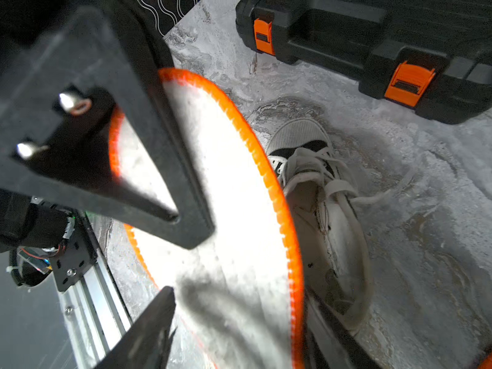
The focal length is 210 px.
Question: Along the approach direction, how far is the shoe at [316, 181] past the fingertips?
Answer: About 10.4 cm.

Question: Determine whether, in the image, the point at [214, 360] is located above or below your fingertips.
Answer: Below.

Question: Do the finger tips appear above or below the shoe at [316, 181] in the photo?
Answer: Below.

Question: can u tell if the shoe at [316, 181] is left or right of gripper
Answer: Right.

